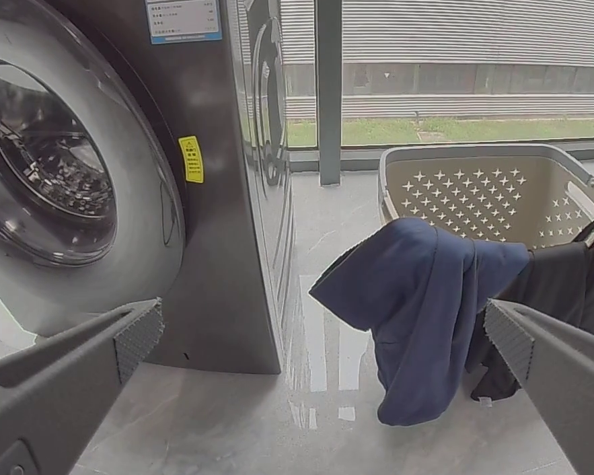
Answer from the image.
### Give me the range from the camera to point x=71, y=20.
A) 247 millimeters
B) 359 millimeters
A)

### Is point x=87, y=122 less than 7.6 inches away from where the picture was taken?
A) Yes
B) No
B)

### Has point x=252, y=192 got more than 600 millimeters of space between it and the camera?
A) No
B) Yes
A)

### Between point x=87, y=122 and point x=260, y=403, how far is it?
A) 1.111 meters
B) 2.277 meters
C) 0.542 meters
C)

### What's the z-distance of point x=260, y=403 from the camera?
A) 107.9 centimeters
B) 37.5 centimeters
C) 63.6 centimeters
C)

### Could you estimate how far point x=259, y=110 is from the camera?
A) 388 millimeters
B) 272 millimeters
A)

